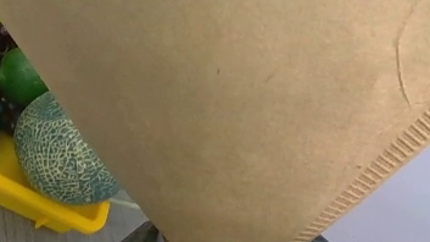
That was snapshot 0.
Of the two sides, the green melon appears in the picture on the left.
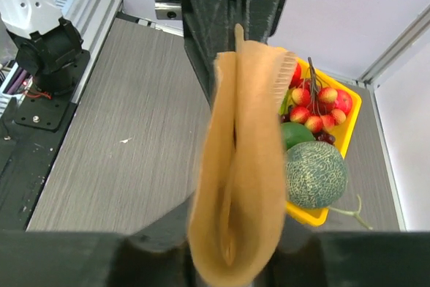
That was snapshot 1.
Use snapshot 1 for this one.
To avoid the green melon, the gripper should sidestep left.
